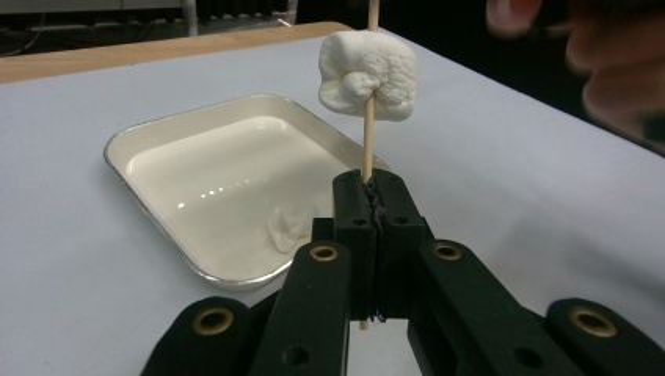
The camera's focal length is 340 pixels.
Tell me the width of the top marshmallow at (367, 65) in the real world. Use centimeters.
3.4 centimeters
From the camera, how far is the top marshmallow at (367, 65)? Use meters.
0.112 meters
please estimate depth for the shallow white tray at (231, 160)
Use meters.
0.252 meters
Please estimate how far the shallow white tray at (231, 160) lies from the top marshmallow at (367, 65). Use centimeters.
16.5 centimeters
